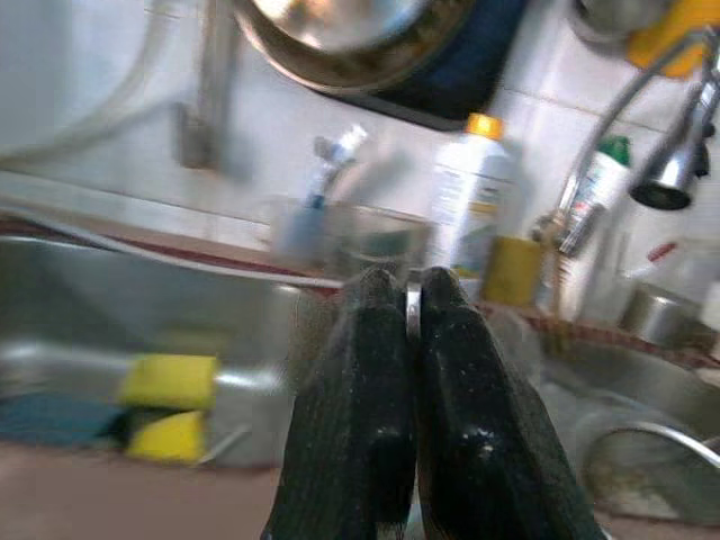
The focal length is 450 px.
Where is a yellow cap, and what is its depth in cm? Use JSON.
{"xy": [480, 124], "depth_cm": 52.1}
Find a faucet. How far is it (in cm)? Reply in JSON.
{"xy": [664, 182], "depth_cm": 38.7}
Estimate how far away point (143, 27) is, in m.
0.52
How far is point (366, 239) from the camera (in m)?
0.50
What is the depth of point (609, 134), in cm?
57.1
